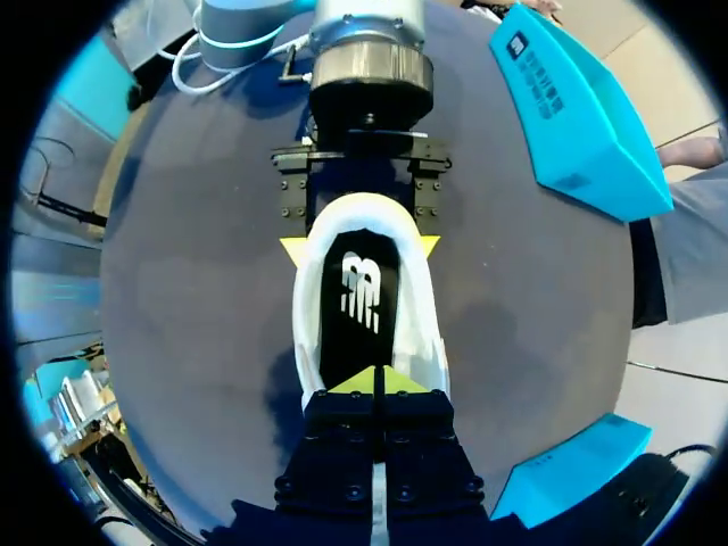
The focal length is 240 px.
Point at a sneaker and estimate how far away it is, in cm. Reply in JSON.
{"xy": [365, 315], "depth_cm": 17.8}
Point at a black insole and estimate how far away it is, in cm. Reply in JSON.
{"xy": [360, 283], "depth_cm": 17.6}
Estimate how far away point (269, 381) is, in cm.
20.4
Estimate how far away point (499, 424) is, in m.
0.232
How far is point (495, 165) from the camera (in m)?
0.245
